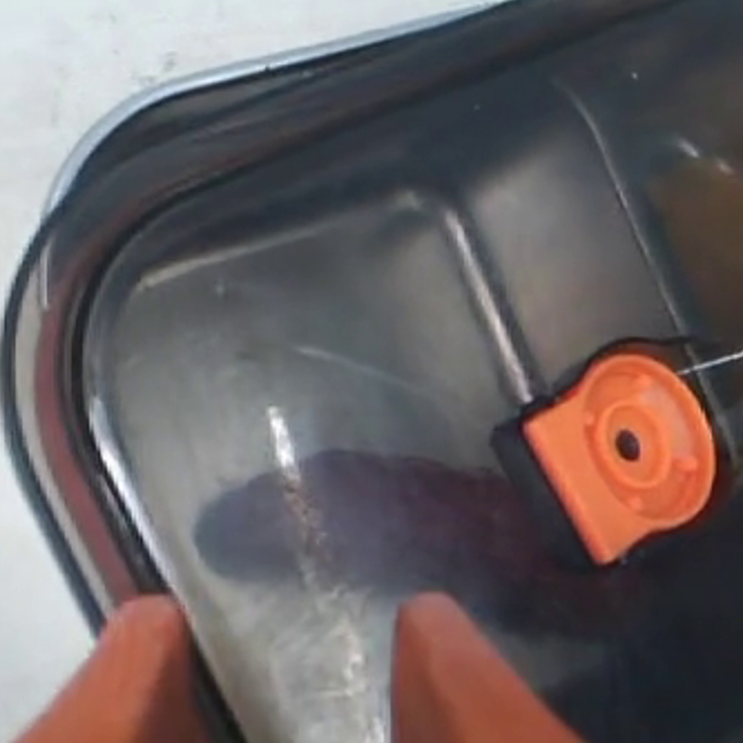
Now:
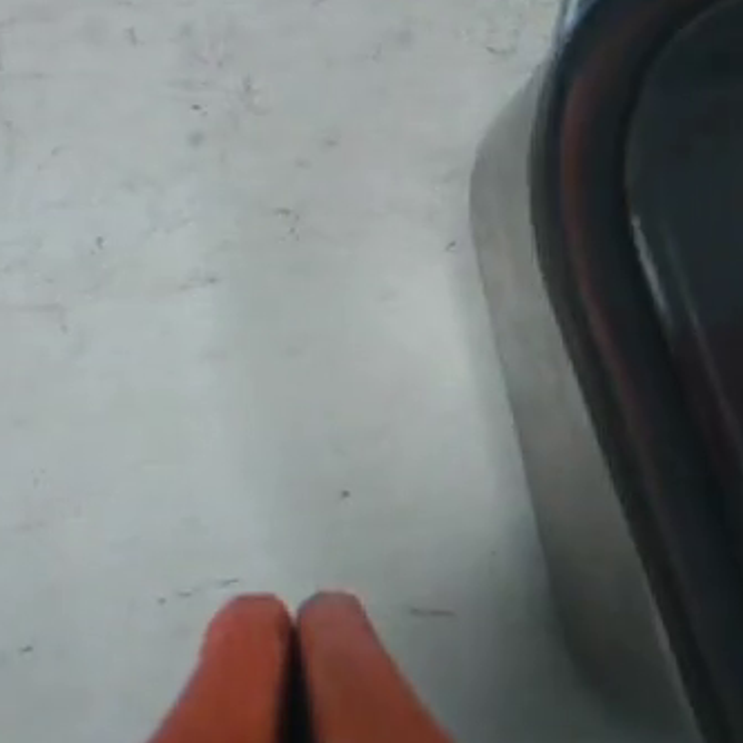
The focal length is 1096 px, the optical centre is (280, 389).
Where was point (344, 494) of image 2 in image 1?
out of view
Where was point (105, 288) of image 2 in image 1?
out of view
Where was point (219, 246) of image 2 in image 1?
out of view
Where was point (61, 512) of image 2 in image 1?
out of view
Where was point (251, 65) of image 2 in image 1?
out of view
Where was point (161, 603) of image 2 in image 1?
out of view
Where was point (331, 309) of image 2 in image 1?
out of view
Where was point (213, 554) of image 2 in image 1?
out of view
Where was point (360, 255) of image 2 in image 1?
out of view
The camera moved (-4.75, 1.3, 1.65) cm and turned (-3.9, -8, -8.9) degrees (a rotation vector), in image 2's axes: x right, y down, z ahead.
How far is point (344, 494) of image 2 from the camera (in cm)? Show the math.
Match in image 1: out of view, so can't triangulate
Depth ≈ 20.1 cm
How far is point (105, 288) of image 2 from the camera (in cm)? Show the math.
Match in image 1: out of view, so can't triangulate
Depth ≈ 19.5 cm
